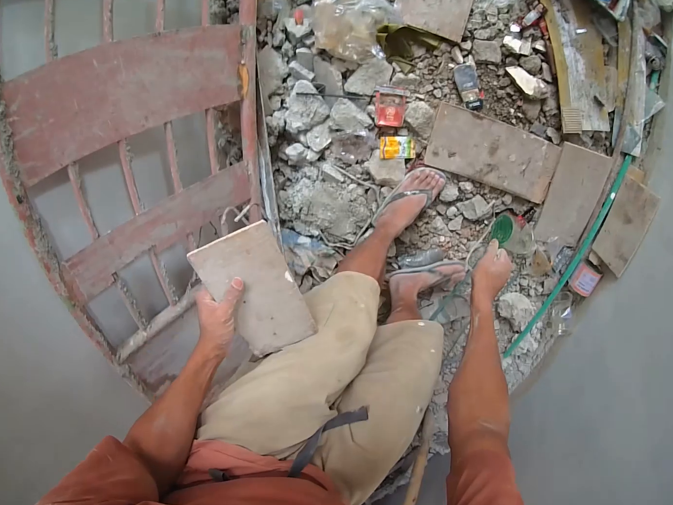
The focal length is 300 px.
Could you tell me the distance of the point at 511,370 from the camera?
104.3cm

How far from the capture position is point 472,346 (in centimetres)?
43.6

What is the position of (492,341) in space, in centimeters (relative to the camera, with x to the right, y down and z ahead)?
(25.6, 14.6, 43.0)

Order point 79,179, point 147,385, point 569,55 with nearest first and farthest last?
point 79,179
point 569,55
point 147,385

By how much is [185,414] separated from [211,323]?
142 mm

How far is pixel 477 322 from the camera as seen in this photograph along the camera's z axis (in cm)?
47.5

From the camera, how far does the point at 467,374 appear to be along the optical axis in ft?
1.292

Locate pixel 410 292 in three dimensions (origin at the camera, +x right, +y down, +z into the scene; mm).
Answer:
(214, 117, 851)

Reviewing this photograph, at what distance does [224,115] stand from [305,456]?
0.864m

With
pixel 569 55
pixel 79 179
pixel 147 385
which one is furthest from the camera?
pixel 147 385

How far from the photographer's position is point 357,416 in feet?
1.475

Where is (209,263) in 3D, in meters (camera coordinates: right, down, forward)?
(-0.175, 0.016, 0.388)

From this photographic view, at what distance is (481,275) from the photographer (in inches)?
20.03

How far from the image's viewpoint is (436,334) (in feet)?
1.930

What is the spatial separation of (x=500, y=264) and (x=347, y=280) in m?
0.299

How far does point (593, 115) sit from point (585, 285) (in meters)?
0.501

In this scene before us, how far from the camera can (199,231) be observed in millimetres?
738

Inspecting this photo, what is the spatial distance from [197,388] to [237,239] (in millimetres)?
228

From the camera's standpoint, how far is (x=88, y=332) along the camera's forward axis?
496 millimetres

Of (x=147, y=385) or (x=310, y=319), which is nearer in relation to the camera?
(x=310, y=319)

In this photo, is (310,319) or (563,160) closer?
(310,319)

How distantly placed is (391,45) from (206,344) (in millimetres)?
730
